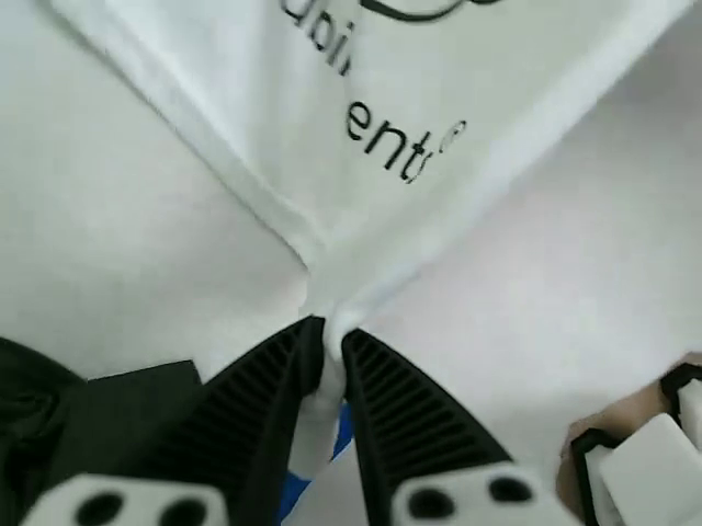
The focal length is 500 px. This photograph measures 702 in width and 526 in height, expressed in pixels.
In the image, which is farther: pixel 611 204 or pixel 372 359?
pixel 611 204

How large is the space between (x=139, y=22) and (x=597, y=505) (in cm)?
28.9

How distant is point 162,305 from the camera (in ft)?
0.755

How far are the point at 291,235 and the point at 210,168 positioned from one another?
0.043m

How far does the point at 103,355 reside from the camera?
0.796 ft

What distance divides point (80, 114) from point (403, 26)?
13.4 centimetres

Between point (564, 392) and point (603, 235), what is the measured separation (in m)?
0.081

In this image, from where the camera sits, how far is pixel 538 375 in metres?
0.238

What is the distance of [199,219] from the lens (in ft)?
0.701

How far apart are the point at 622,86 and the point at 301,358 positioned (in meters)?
0.159

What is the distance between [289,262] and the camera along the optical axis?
21.9cm

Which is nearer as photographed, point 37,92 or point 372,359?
point 372,359

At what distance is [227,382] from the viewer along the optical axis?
10.3 centimetres

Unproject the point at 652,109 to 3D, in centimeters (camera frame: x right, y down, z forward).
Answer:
(11.8, -5.6, 18.9)

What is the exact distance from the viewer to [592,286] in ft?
0.721

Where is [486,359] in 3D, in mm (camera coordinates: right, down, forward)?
(69, 49, 236)

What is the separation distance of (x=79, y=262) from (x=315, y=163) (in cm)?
11.7

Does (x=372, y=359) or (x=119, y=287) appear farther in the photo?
(x=119, y=287)

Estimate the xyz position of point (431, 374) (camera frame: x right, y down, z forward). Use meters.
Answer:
(0.044, 0.056, 0.240)

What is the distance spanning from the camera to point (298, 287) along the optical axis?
0.224 meters

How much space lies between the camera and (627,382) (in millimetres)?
238
